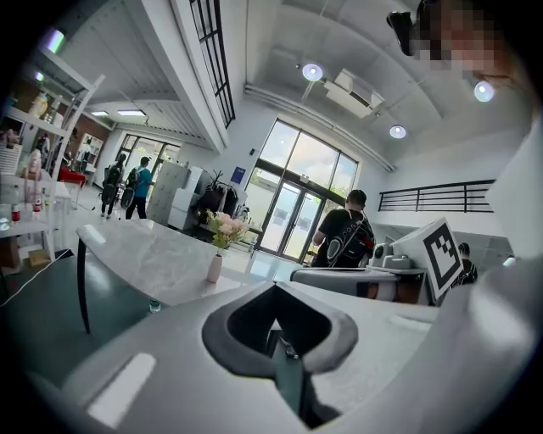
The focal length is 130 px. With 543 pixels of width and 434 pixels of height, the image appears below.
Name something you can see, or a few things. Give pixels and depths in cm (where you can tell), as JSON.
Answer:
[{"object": "bench", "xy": [145, 254]}, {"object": "flowers", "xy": [222, 228], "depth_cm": 51.4}]

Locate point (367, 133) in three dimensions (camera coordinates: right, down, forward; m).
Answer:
(3.652, -3.304, 3.751)

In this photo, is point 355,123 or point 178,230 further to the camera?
point 355,123

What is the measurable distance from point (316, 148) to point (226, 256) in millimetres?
4612

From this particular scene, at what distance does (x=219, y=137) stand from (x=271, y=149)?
65.28 inches

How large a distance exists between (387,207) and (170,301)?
5688 mm

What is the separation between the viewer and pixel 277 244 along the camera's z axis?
4.05 metres

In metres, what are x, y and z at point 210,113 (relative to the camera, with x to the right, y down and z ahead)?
(-1.267, -2.161, 2.031)

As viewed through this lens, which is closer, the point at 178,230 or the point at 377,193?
the point at 178,230

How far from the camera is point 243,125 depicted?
3.50 metres

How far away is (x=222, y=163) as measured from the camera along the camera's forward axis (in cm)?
347.2

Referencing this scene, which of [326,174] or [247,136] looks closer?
[247,136]

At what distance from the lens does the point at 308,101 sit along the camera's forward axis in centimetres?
338.9

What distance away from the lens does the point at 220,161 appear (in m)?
3.46

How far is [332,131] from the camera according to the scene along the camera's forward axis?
12.578 ft

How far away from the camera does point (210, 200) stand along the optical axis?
2769 millimetres

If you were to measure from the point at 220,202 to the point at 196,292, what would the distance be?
9.686 feet

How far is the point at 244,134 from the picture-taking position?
3521 millimetres
